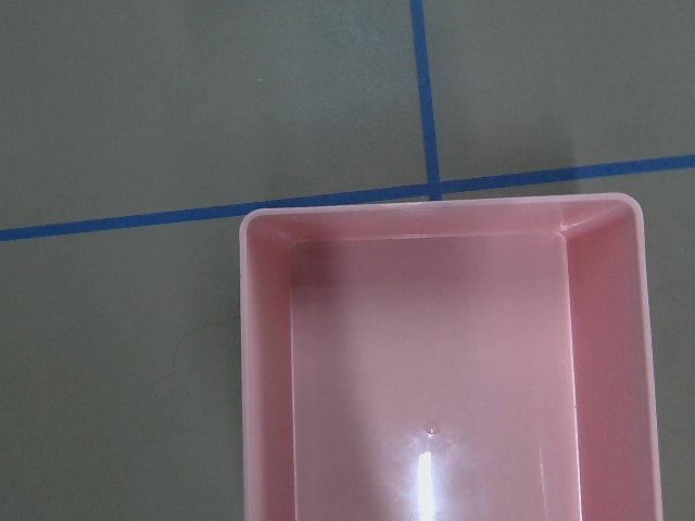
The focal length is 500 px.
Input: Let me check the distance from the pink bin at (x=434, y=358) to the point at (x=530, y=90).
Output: roughly 0.232m
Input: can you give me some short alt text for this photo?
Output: an empty pink plastic bin on a grey surface marked with blue lines.
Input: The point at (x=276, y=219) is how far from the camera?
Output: roughly 0.330m
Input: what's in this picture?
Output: it's a view from above of a pink, open-topped plastic container with nothing in it, sitting on a grey surface with blue lines, with a bright light reflecting off its bottom.
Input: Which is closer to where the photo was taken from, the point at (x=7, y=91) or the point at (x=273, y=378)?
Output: the point at (x=273, y=378)
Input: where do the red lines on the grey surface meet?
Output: the lines are actually blue, not red, and they meet just by the top edge of the bin.
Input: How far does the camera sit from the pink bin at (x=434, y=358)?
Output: roughly 0.402m
